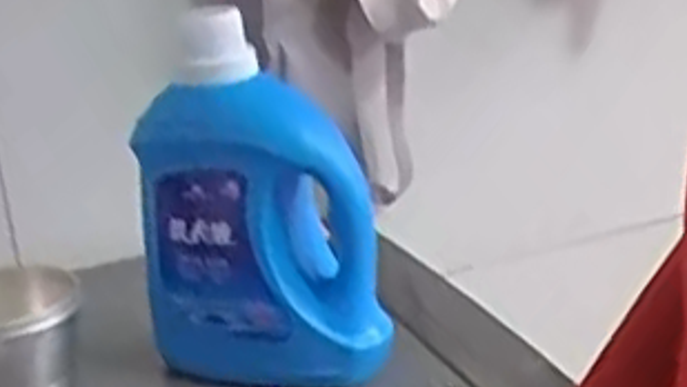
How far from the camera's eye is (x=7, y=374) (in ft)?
2.718

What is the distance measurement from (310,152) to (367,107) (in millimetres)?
303

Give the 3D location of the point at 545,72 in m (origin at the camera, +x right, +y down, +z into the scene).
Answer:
(0.193, -0.116, 1.200)

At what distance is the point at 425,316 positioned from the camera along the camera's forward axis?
119.8 centimetres

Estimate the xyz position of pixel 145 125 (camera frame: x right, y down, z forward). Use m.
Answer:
(-0.126, -0.043, 0.797)

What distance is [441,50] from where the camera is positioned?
1.122m

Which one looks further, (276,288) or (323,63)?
(323,63)

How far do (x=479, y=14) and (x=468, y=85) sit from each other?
6.7 cm

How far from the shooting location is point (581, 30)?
3.946 ft

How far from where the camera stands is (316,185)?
2.682 ft

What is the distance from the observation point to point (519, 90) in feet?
3.902

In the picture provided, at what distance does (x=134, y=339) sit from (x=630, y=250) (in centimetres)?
60.8

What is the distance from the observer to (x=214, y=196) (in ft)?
2.666

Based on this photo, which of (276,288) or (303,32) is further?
(303,32)

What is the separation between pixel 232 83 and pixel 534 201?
0.515m

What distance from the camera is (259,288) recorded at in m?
0.839

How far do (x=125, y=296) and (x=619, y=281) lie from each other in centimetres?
60.2

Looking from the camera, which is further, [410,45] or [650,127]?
[650,127]

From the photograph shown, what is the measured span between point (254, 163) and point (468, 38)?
39.0 centimetres

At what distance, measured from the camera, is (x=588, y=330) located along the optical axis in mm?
1305

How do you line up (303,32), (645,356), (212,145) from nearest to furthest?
(645,356) → (212,145) → (303,32)

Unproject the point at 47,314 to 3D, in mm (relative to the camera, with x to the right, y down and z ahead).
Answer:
(-195, 80, 824)

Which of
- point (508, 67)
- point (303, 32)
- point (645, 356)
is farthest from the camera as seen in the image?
point (508, 67)
